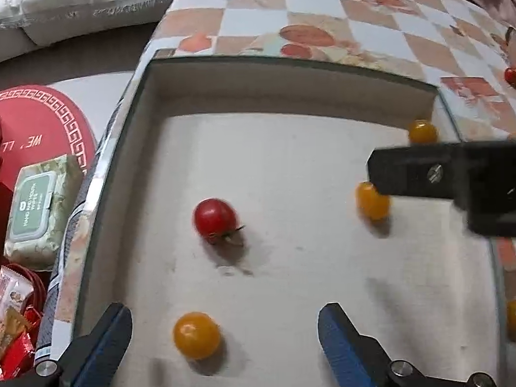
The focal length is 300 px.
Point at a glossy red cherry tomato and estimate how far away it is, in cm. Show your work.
Location: (216, 218)
Opposite edges: (194, 226), (234, 210)
Size in the image = √((234 − 194)² + (226 − 210)²) = 43 px
Real size ≈ 2.1 cm
Distance = focal length × real size / size in the image = 300 × 2.1 / 43 = 14.7 cm
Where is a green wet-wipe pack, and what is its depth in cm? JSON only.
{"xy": [40, 211], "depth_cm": 32.9}
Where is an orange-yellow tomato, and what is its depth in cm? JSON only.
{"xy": [372, 201], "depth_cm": 14.3}
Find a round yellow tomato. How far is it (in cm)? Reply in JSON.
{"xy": [423, 132], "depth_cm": 16.3}
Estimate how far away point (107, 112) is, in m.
0.948
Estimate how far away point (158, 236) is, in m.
0.162
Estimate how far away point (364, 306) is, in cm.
14.0
